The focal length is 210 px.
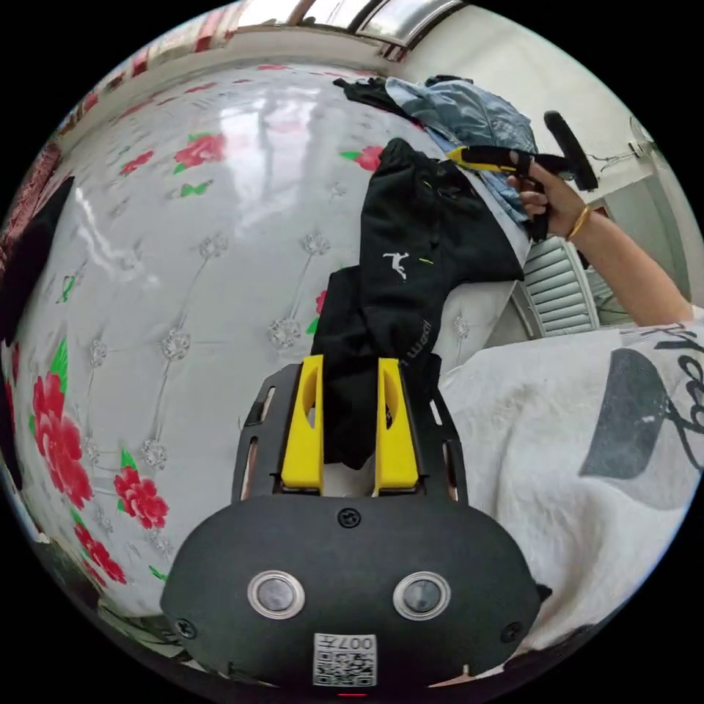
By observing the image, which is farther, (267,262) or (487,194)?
(487,194)

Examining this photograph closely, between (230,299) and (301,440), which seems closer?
(301,440)

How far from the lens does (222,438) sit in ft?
0.50

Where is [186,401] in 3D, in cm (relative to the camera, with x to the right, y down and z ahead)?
(-14.9, 3.8, 14.5)

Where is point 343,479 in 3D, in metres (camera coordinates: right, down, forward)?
(-0.010, 0.115, 0.176)

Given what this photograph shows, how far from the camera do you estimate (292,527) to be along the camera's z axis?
0.139 feet

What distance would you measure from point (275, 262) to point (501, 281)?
1.293 ft

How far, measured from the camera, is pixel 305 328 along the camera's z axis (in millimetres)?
192

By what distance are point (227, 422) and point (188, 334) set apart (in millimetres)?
88

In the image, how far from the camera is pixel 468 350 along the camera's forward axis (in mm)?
256

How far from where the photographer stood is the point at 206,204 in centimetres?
16.9

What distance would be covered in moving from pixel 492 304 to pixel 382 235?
0.22 m

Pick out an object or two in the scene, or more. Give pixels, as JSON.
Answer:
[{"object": "black shorts", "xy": [411, 264]}]

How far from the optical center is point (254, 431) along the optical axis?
7.5cm

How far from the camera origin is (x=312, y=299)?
19.9 centimetres

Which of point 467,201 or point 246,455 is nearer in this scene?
point 246,455

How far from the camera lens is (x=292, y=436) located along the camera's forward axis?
74mm

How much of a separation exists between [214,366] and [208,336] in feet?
0.09
